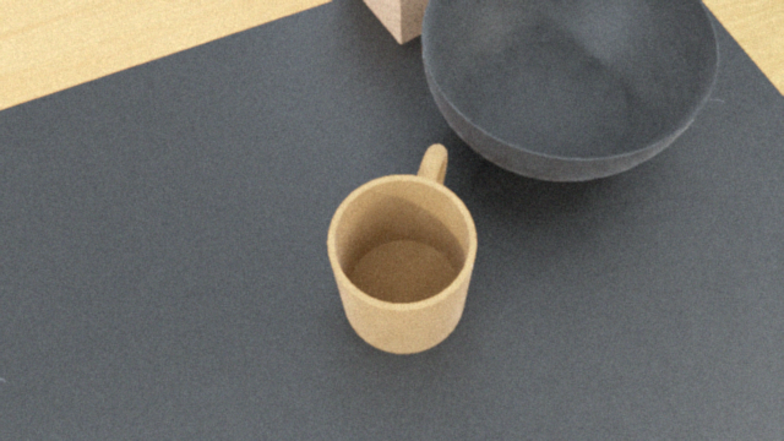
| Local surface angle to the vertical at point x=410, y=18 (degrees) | 0 deg |
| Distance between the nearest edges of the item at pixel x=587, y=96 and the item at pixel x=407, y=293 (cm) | 1.3 cm |
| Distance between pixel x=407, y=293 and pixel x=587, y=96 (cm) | 17.8 cm |
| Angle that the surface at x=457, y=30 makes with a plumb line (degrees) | 30 deg |
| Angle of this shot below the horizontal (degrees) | 64 deg |
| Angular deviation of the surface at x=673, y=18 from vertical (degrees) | 15 deg |
